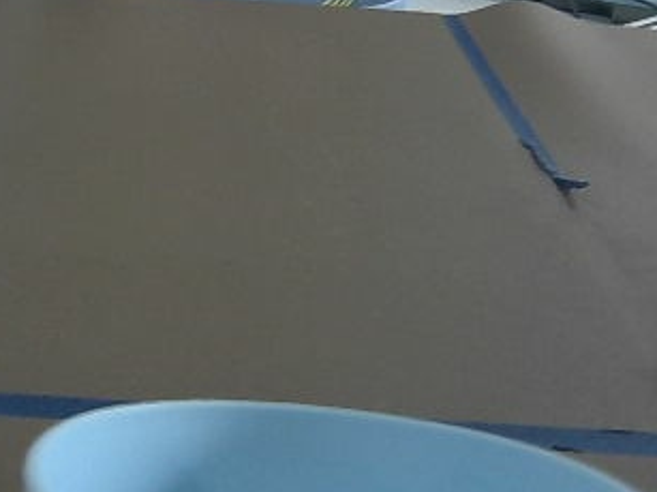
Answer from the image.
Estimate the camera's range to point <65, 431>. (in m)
About 0.161 metres
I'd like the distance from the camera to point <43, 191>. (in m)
About 0.385 metres
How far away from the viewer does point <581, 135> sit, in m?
About 0.499 metres
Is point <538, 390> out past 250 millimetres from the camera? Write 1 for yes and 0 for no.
1
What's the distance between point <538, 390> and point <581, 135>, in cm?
About 21.2 centimetres
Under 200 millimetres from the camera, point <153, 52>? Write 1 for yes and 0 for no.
0
